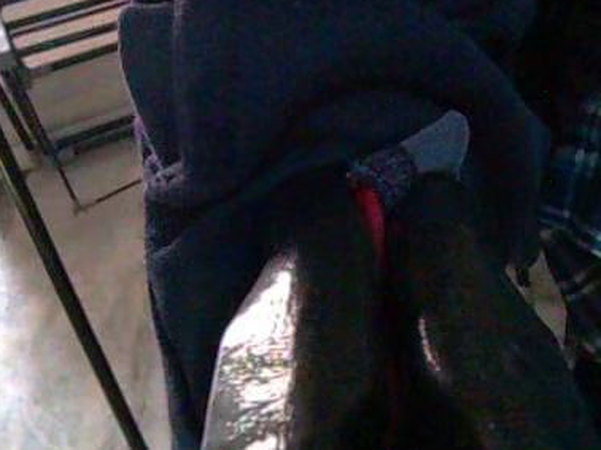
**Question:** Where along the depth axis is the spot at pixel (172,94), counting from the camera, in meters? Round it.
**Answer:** Close to 0.08 meters.

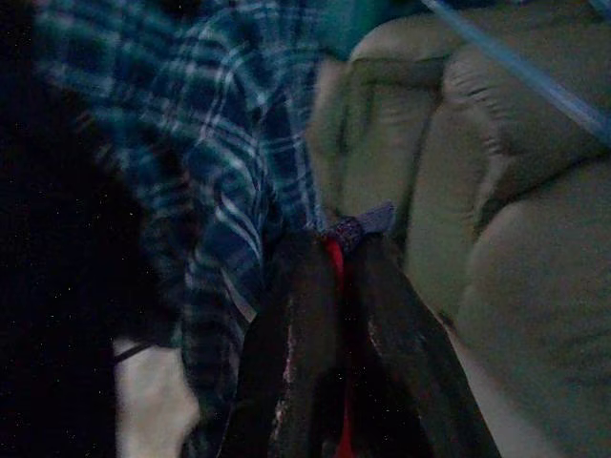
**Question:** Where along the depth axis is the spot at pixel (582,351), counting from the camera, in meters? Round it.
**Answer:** Close to 0.48 meters.

